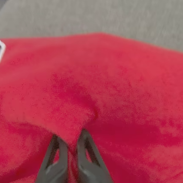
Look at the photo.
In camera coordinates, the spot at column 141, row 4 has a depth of 21.7 centimeters.
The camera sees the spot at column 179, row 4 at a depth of 21.8 centimeters.
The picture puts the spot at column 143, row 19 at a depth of 20.7 centimeters.
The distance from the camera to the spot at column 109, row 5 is 21.6 centimeters.
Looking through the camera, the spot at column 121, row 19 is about 20.7 centimeters away.
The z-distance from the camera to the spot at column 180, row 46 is 19.4 centimeters.
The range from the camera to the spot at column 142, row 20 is 20.6 centimeters.
